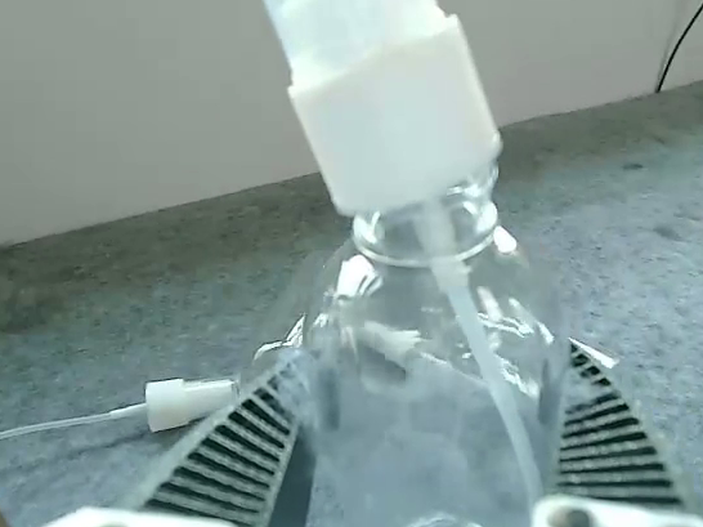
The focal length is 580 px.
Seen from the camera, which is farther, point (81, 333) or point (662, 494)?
point (81, 333)

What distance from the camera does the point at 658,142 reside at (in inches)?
20.62

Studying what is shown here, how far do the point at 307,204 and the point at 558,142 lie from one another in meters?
0.246

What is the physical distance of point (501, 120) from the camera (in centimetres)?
56.3

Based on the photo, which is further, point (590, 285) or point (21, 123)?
point (21, 123)

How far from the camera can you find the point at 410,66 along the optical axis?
7.4cm

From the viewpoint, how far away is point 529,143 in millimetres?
529

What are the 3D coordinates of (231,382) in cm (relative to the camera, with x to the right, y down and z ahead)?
(-5.8, 5.7, 28.3)

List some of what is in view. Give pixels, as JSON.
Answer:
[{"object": "clear bottle", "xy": [403, 473]}]

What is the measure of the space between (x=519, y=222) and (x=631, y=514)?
359 millimetres

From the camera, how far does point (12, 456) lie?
267mm

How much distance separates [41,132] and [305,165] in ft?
0.639

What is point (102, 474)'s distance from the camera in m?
0.257

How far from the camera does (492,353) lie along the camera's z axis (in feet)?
0.313

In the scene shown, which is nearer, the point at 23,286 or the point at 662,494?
the point at 662,494

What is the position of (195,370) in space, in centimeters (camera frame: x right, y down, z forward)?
(-8.2, 5.6, 30.8)

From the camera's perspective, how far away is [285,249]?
1.319 ft

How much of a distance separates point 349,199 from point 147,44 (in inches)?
14.54
